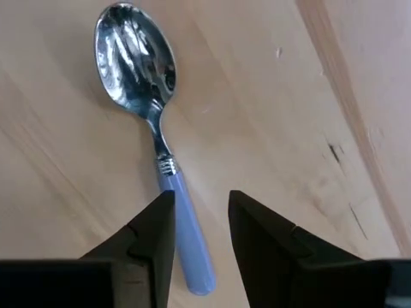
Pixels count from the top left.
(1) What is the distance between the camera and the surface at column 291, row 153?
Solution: That's 16 centimeters.
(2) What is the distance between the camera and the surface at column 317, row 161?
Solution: That's 17 centimeters.
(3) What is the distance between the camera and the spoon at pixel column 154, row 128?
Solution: That's 14 centimeters.
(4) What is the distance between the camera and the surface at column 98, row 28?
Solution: That's 11 centimeters.
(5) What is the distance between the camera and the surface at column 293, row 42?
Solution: That's 14 centimeters.
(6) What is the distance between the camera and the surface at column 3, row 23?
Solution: That's 12 centimeters.
